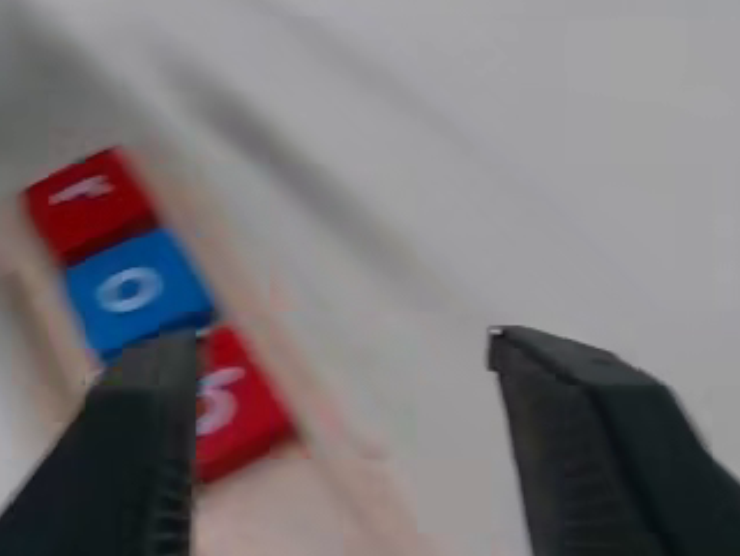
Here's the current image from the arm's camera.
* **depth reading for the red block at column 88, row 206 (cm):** 23
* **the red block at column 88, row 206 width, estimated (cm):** 3
